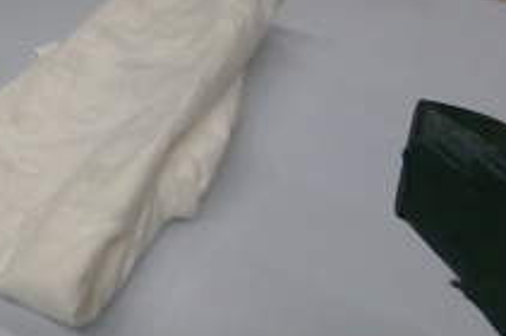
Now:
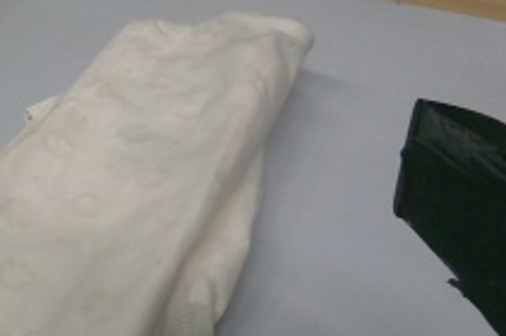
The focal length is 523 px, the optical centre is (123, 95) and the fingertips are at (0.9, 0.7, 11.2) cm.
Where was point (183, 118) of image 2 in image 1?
[173, 50]
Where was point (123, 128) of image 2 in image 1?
[121, 61]
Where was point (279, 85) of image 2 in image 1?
[256, 24]
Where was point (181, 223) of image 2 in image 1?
[171, 113]
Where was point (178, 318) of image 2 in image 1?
[168, 190]
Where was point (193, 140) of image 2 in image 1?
[181, 63]
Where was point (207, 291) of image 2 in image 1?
[193, 168]
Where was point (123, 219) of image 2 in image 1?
[121, 122]
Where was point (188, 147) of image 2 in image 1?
[177, 68]
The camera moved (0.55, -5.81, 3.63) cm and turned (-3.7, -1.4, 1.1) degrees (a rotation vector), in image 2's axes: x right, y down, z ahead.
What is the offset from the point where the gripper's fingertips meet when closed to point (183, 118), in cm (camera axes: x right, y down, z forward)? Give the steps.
In image 1: (173, 50)
Lens distortion: small
Without the rotation = (173, 50) rotated by (3.7, 1.4, -1.1) degrees = (185, 14)
Parallax in y = 14 - 118 = -104 px
Pixels from centre = 14 - 95 = -81 px
Depth = (focal length · move down - pixels from centre · move ahead) / parallax = (523 · (-5.81) - (-81) · 3.63) / (-104) = (-3038.63 - (-294.03)) / (-104) = -2744.6 / (-104) = 26.4 cm
Right of the camera = (x - centre x) · depth / focal length = (183 - 123) · 26.4 / 523 = 3.0 cm
Down from the camera = (y - centre y) · depth / focal length = (118 - 95) · 26.4 / 523 = 1.2 cm
Offset = (right, down, depth) - fingertips = (3.0, 1.2, 26.4) - (0.9, 0.7, 11.2) = (2.1, 0.5, 15.2) cm
Would the fingertips close on that exact spot? no
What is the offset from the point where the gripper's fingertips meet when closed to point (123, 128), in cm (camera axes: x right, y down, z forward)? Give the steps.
In image 1: (121, 61)
Lens distortion: small
Without the rotation = (121, 61) rotated by (3.7, 1.4, -1.1) degrees = (133, 27)
Parallax in y = 27 - 128 = -101 px
Pixels from centre = 27 - 95 = -68 px
Depth = (focal length · move down - pixels from centre · move ahead) / parallax = (523 · (-5.81) - (-68) · 3.63) / (-101) = (-3038.63 - (-246.84)) / (-101) = -2791.79 / (-101) = 27.6 cm
Right of the camera = (x - centre x) · depth / focal length = (123 - 123) · 27.6 / 523 = 0.0 cm
Down from the camera = (y - centre y) · depth / focal length = (128 - 95) · 27.6 / 523 = 1.7 cm
Offset = (right, down, depth) - fingertips = (0.0, 1.7, 27.6) - (0.9, 0.7, 11.2) = (-0.9, 1.0, 16.4) cm
Would the fingertips close on that exact spot? no
